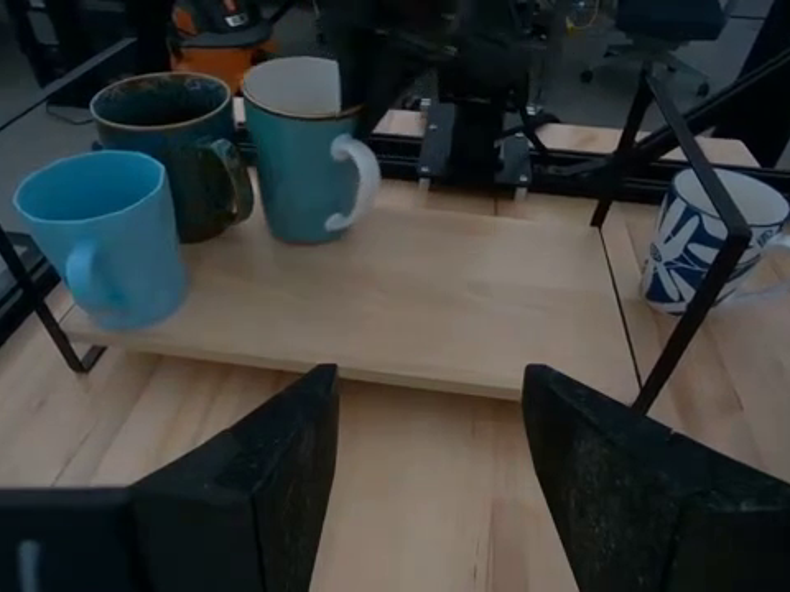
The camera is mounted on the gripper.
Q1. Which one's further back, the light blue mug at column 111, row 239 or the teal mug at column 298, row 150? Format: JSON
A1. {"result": "teal mug"}

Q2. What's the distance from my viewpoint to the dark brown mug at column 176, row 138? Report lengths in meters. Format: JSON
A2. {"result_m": 0.36}

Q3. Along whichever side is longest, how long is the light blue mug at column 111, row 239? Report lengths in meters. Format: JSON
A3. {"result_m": 0.12}

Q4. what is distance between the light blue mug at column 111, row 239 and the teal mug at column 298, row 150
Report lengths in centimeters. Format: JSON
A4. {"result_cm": 13}

